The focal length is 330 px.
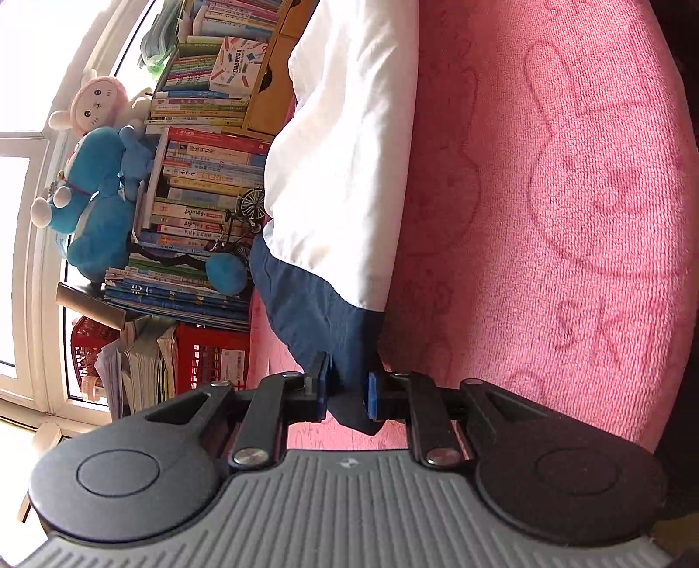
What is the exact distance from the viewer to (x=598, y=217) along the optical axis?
0.262 ft

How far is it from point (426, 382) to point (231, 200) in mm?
587

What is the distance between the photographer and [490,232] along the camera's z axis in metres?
0.12

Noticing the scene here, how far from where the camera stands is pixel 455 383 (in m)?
0.13

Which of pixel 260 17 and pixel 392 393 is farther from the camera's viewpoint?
pixel 260 17

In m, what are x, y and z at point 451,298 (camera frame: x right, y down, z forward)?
(0.045, 0.007, 0.139)

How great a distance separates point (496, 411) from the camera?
7.6cm

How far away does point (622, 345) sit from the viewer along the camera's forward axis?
68mm

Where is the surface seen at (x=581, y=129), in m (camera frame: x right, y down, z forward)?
(0.083, -0.054, 0.084)

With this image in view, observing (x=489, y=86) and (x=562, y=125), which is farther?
(x=489, y=86)

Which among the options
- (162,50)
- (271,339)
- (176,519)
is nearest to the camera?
(176,519)

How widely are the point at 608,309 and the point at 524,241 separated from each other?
0.04m

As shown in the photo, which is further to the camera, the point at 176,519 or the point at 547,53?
the point at 547,53

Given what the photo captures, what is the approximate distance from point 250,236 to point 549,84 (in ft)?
1.81

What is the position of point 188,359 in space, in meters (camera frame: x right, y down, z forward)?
(-0.281, 0.135, 0.515)

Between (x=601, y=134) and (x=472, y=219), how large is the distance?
0.223 feet

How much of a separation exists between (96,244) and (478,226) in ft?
1.99

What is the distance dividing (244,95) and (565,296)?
0.68m

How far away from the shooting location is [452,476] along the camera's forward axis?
5.4cm

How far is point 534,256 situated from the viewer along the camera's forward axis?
0.10 meters

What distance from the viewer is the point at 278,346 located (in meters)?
0.39

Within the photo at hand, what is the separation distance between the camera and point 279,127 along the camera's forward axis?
0.57 metres

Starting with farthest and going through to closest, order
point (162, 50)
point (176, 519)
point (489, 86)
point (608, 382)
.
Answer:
point (162, 50)
point (489, 86)
point (608, 382)
point (176, 519)
